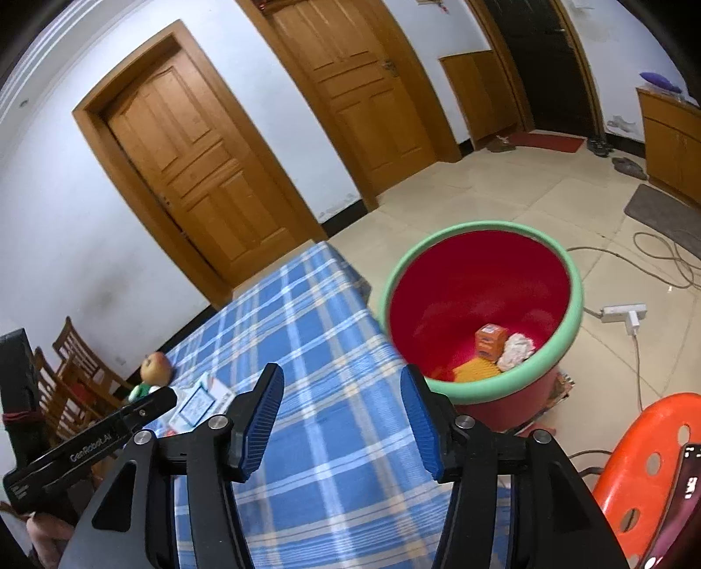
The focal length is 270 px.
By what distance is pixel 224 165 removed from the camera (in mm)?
1619

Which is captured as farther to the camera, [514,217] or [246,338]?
[514,217]

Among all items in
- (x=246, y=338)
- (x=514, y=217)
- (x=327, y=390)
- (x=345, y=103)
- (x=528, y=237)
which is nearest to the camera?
(x=327, y=390)

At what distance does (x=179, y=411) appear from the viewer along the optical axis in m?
0.26

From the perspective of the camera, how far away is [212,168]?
1.61 metres

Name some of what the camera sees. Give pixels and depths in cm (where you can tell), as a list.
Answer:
- orange stool (648, 464)
- bin (565, 342): 16.7 cm

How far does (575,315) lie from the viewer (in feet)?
0.56

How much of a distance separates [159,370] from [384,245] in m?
1.31

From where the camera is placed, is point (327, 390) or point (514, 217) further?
point (514, 217)

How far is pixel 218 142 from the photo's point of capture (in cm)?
151.7

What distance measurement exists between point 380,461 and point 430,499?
0.05m

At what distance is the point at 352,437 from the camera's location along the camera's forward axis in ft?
0.66

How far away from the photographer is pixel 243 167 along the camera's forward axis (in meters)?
1.67

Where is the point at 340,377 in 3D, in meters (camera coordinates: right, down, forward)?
(-0.004, 0.076, 0.256)

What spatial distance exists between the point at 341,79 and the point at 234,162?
1018 mm

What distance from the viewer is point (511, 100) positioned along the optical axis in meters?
1.68

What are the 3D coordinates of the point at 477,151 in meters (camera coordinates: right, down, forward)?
(1.151, -1.286, 1.896)

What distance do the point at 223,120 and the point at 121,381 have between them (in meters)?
2.04
